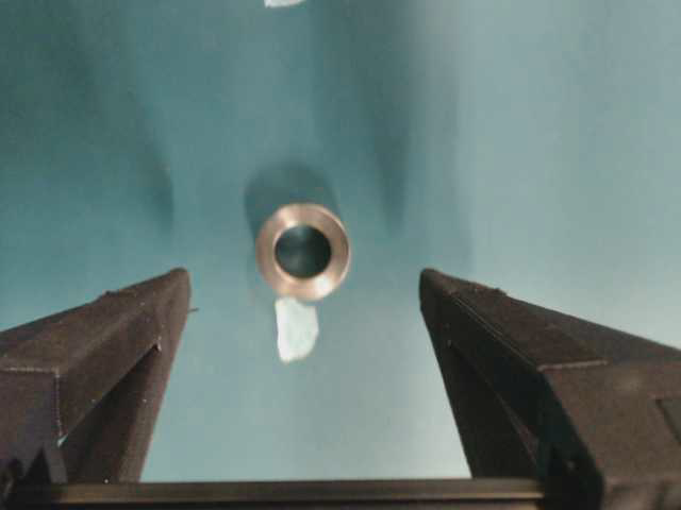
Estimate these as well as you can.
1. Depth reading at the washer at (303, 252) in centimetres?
17.4 centimeters
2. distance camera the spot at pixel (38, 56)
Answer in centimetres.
17.4 centimeters
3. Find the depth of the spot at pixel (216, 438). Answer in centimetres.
19.4 centimeters
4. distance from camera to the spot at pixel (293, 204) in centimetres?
16.9 centimeters
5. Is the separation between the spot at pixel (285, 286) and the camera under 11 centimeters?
No
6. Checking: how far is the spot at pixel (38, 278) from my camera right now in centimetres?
18.4 centimeters
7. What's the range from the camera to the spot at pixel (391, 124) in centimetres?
17.8 centimeters
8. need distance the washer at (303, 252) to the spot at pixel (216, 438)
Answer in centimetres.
6.3 centimeters
